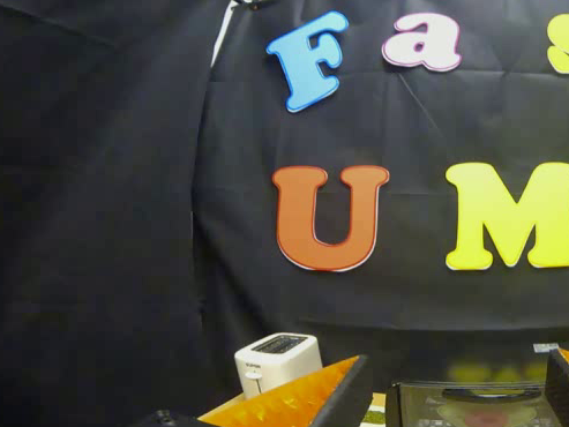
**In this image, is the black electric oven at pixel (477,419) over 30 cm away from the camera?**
yes

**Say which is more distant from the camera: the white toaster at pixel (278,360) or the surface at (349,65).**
That's the surface at (349,65).

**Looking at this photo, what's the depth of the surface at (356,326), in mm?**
About 881 mm from the camera.

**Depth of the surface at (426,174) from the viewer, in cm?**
Depth: 84.8 cm.

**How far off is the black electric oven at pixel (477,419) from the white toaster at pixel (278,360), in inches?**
My estimate is 15.3 in.

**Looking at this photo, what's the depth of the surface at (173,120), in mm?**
About 976 mm.

